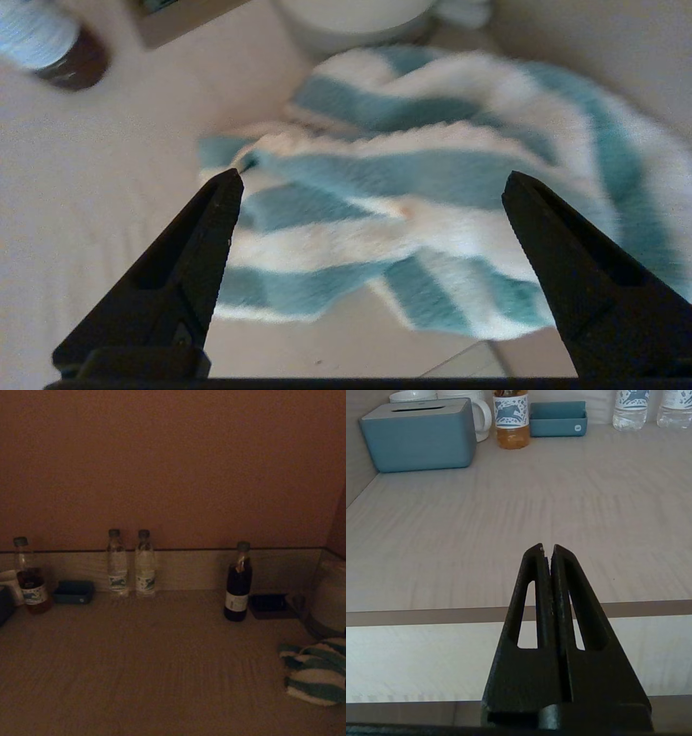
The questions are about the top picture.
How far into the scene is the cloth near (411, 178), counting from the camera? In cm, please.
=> Around 19.8 cm.
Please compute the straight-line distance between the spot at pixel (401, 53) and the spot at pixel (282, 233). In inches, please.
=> That's roughly 6.2 in.
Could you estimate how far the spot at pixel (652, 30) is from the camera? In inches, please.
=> 6.9 in or so.
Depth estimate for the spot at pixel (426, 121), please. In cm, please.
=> The depth is 22.7 cm.
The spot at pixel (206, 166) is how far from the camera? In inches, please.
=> The camera is 10.6 in from the spot at pixel (206, 166).
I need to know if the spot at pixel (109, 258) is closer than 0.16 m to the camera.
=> no
